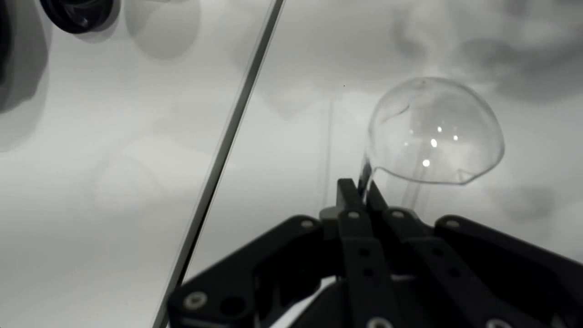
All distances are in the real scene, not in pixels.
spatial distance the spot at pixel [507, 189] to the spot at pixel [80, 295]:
54 cm.
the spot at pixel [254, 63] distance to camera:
30 cm.
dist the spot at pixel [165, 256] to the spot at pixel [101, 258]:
10 cm.
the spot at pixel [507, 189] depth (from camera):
27 cm.
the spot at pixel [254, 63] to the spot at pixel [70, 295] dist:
43 cm.
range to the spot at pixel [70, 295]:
47 cm.
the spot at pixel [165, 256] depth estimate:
40 cm.
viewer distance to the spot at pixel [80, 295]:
47 cm.
